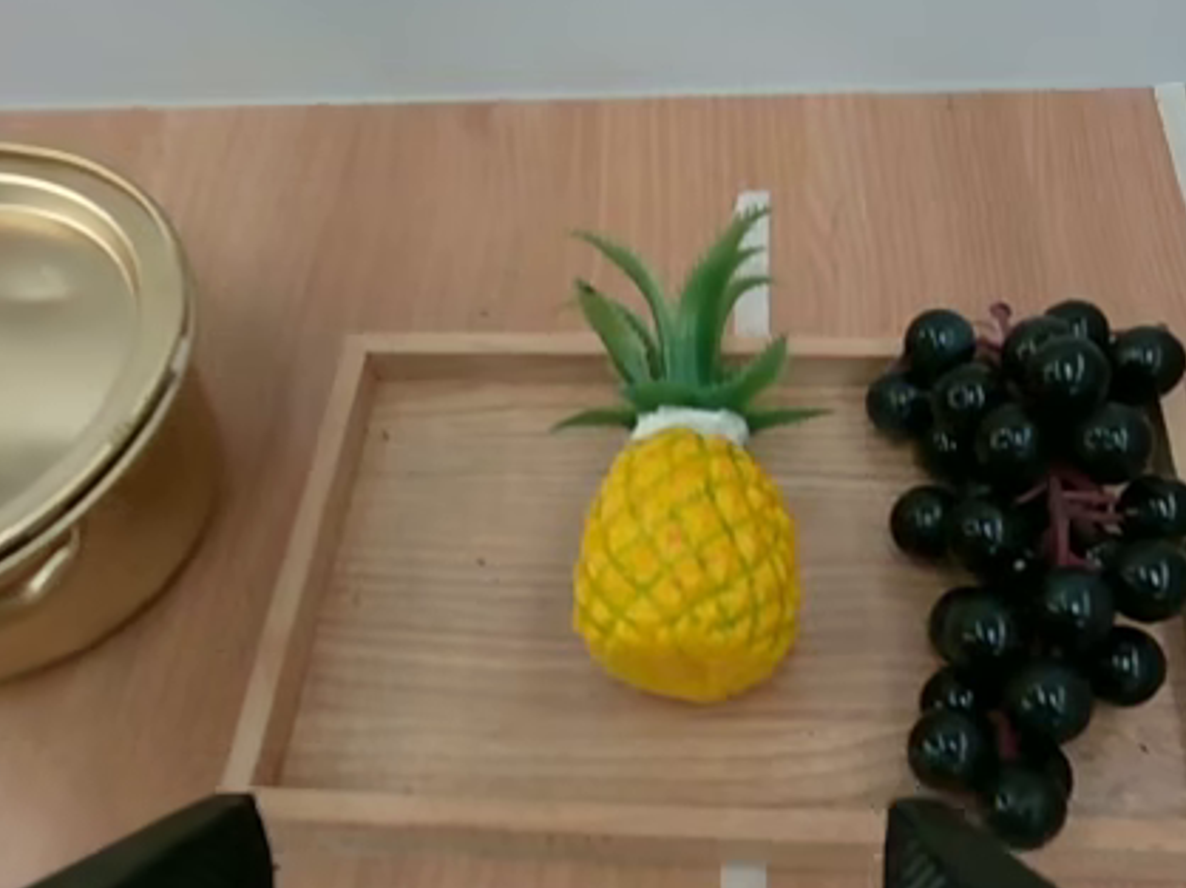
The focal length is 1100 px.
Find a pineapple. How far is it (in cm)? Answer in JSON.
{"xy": [688, 571], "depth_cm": 25.5}
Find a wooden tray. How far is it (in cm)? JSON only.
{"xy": [424, 705], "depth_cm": 30.3}
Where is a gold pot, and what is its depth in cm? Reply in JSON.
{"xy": [1, 458], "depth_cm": 27.4}
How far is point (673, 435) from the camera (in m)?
0.279
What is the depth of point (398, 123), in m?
0.443
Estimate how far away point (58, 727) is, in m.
0.314
